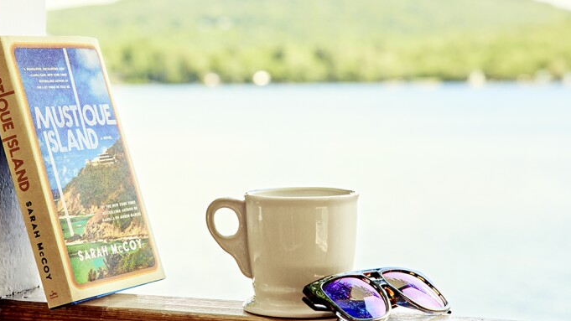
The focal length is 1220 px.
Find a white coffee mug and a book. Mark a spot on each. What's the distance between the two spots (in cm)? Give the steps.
White coffee mug: pixel (288, 243), depth: about 99.8 cm
Book: pixel (68, 167), depth: about 106.7 cm
Difference across the image: about 19.9 cm
Depth difference = 106.7 - 99.8 = 6.9 cm
Distance = sqrt(difference across the image^2 + depth difference^2) = sqrt(19.9^2 + 6.9^2) = 21.1 cm
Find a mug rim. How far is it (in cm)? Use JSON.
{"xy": [317, 197], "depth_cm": 99.2}
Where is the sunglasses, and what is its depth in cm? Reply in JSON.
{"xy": [372, 296], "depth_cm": 97.7}
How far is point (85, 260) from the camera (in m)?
1.062
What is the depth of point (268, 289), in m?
1.016
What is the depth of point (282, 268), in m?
1.004
